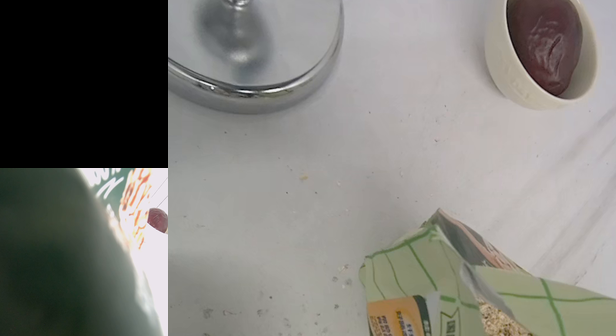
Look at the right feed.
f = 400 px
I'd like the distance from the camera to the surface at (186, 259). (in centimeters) 24.5 cm
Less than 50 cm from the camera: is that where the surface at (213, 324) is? yes
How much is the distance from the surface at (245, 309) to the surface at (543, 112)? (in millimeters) 326 mm
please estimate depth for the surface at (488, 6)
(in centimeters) 40.4 cm
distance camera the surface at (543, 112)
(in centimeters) 40.8 cm
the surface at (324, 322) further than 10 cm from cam yes
